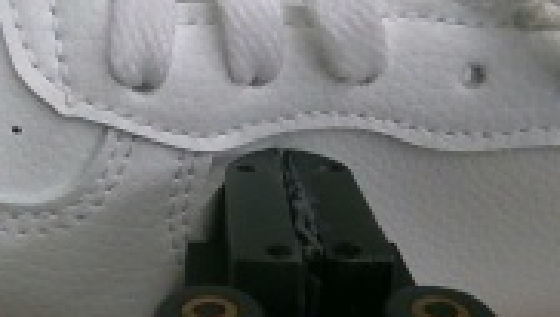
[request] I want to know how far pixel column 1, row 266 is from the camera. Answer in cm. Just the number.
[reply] 9.5
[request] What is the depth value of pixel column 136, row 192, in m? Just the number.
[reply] 0.098
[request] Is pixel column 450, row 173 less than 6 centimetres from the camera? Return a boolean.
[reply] false
